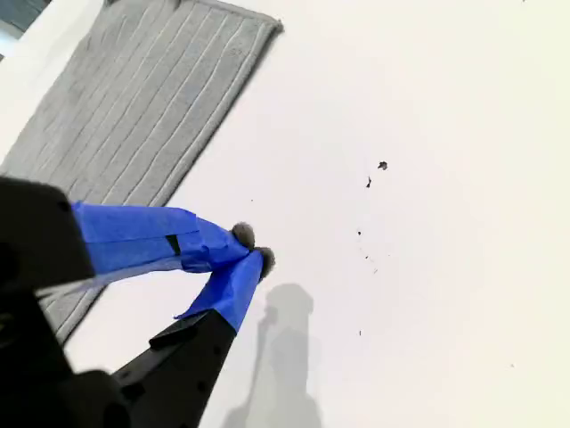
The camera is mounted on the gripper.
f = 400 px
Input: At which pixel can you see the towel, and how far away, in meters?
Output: [134, 117], 0.30 meters
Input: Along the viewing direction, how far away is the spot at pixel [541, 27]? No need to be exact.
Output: 0.15 meters
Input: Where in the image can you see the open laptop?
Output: not found
